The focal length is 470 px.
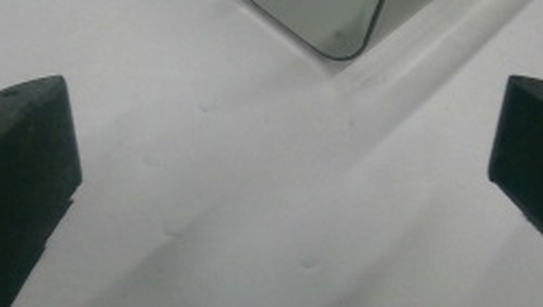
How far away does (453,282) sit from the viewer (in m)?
0.13

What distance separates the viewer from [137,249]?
0.394 ft

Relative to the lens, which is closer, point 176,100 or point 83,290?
point 83,290

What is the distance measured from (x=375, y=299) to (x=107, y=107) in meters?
0.09

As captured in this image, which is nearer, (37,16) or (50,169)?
(50,169)

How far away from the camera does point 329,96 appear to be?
0.502ft

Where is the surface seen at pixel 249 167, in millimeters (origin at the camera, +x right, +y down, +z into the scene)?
(-6, 4, 136)

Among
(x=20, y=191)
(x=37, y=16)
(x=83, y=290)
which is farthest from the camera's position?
(x=37, y=16)

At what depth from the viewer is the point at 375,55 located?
0.17m

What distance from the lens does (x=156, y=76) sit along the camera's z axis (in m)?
0.15

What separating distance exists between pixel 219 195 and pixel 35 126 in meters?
0.06

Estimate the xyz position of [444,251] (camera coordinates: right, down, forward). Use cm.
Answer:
(4.7, 2.7, 13.0)

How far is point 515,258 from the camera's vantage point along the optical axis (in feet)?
0.43

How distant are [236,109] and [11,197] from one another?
0.08 meters

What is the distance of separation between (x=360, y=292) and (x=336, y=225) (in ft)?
0.06

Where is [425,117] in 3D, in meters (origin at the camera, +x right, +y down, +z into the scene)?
(0.050, -0.012, 0.153)

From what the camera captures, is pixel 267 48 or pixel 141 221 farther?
pixel 267 48

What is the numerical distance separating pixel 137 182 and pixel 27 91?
2.13 inches

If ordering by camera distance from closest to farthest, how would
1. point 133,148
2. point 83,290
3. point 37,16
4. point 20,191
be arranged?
point 20,191 < point 83,290 < point 133,148 < point 37,16

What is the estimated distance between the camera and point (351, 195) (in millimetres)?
136

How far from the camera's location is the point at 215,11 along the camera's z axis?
0.546ft

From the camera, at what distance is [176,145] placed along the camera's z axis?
0.14m
